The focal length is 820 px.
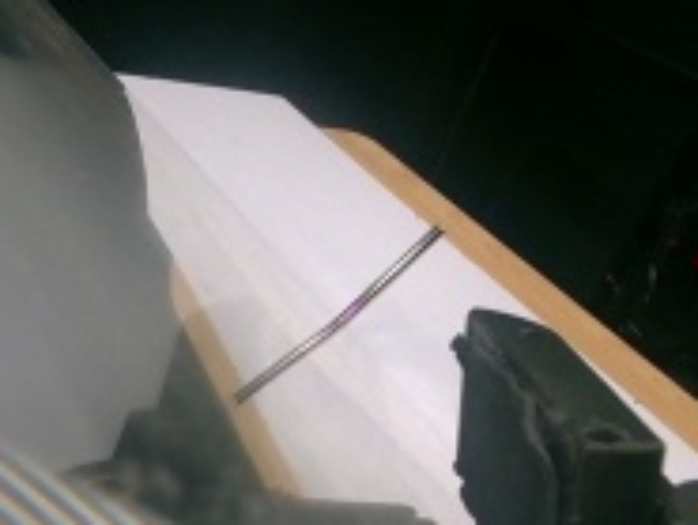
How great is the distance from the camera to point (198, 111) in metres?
0.594

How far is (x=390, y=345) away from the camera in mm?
405

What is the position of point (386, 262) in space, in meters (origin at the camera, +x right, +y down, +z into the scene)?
(0.021, 0.001, 0.487)

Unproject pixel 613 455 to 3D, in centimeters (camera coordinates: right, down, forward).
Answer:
(2.3, 1.7, 7.3)

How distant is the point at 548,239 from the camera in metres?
1.830

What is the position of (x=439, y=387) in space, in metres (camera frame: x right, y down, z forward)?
(0.042, 0.059, 0.387)

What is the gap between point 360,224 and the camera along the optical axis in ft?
1.709

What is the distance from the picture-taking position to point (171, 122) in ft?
1.816

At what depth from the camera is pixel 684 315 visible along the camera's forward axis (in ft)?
6.664

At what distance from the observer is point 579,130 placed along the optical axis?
5.791ft

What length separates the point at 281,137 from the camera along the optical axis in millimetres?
610

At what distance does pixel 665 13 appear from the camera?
70.94 inches
